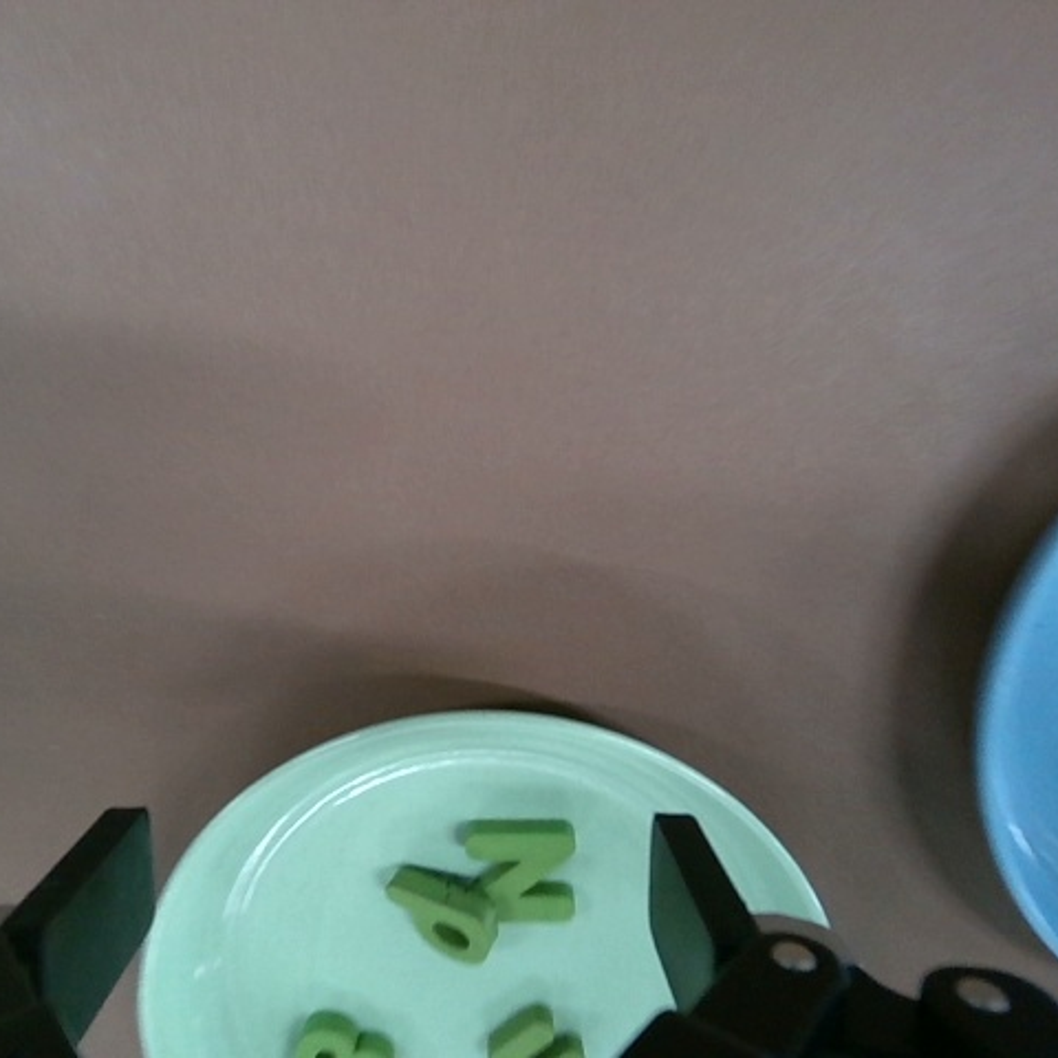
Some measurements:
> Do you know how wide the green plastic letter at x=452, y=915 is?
2.1 cm
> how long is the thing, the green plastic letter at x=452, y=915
3.3 cm
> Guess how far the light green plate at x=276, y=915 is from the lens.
25.7 cm
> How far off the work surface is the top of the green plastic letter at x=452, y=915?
1.9 cm
